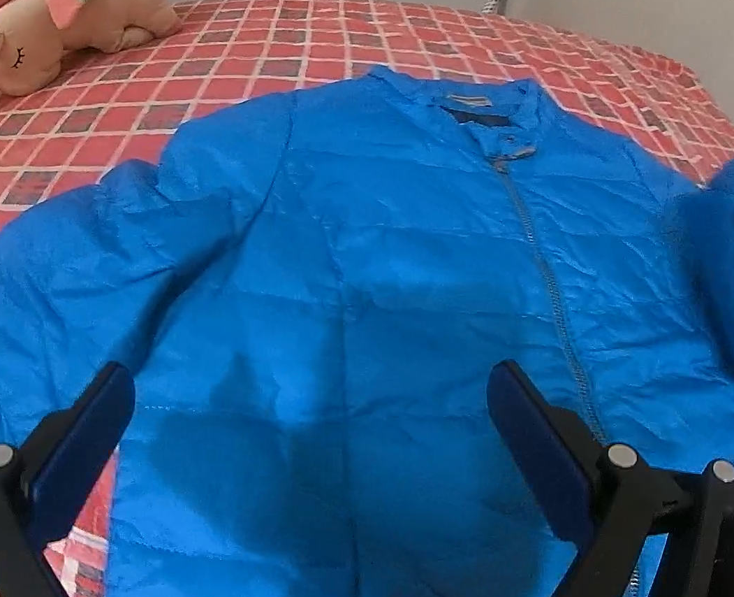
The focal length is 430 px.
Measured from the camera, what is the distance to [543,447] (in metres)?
0.085

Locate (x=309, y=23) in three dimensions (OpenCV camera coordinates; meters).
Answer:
(-0.067, -0.359, 0.475)

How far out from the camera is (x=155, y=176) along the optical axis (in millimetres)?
247

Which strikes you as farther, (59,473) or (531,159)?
(531,159)

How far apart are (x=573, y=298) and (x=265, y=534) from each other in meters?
0.209

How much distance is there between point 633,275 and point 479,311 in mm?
131

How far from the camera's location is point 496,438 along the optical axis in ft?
0.593

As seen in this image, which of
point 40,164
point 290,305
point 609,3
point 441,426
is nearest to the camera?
point 441,426

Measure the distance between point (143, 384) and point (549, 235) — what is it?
0.257 meters

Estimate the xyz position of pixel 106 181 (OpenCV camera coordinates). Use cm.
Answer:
(-16.9, -7.4, 23.4)

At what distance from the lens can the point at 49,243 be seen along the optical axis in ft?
0.628

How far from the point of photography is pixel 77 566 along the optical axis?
5.23 inches

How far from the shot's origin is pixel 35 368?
6.50 inches

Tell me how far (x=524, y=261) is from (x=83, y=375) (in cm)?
25.0

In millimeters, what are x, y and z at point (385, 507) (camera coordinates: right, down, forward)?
(10, 85, 160)

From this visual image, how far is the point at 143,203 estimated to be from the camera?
217mm

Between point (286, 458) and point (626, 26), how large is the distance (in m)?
1.347

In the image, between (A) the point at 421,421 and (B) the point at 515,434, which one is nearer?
(B) the point at 515,434

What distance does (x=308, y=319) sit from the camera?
0.683 feet

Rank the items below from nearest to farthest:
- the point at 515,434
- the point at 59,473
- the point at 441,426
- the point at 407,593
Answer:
1. the point at 59,473
2. the point at 515,434
3. the point at 407,593
4. the point at 441,426

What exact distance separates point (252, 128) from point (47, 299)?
18.2cm

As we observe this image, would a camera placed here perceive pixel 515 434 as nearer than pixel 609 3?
Yes

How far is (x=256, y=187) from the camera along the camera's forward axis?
250mm
